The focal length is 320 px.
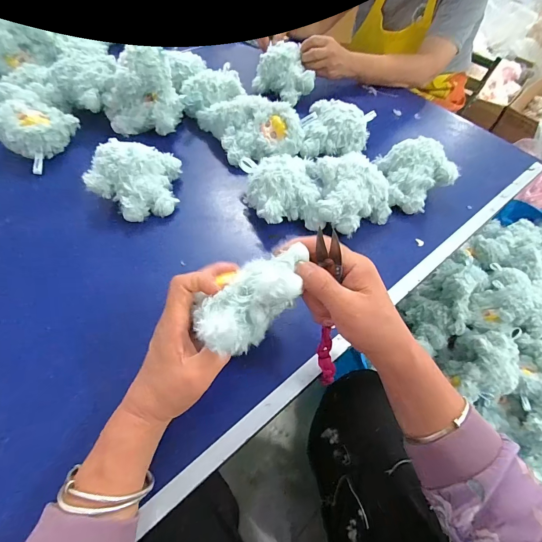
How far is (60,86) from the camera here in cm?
55.3

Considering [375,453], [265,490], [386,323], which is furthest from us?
[265,490]

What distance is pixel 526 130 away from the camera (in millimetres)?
1113

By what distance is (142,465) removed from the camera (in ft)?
0.914

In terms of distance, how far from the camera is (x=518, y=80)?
1.291 m

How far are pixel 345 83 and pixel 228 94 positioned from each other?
0.281 meters

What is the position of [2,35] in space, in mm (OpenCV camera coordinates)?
(-472, -414, 569)

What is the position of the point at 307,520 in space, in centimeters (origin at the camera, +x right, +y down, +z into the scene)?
(8.2, 56.2, 72.9)

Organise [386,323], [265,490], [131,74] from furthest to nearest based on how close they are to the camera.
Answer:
[265,490], [131,74], [386,323]

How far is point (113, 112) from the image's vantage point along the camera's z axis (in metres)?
0.555

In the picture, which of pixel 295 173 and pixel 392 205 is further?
pixel 392 205

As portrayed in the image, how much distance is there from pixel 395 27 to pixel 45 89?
81.2 centimetres

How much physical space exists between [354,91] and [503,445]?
2.274ft

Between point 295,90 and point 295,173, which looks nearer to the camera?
point 295,173

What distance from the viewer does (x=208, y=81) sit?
0.575 m

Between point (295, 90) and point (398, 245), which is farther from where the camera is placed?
point (295, 90)

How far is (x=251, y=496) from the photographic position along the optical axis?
0.735 meters

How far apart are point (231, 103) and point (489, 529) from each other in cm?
61.4

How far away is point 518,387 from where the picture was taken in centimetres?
73.3

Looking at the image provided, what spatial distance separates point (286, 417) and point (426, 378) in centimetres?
61.2

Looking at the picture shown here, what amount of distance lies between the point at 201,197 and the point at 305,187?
16.5 cm

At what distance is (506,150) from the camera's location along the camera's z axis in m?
0.635

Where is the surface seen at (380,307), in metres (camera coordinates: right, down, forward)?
(0.095, 0.032, 0.280)
